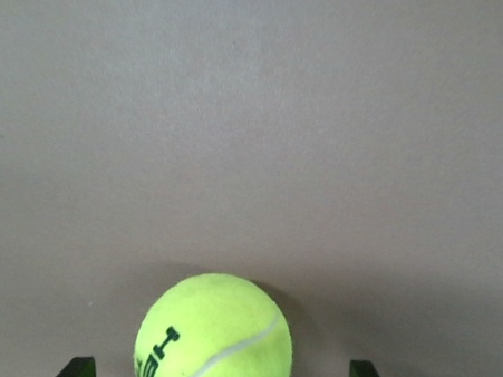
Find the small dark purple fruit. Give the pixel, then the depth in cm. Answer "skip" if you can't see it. skip
How far to the side of the end effector does the small fuzzy yellow-green tennis ball at x=213, y=354 lie in cm? Use signs: + is right. Answer "skip" if you can't see it. -0.4
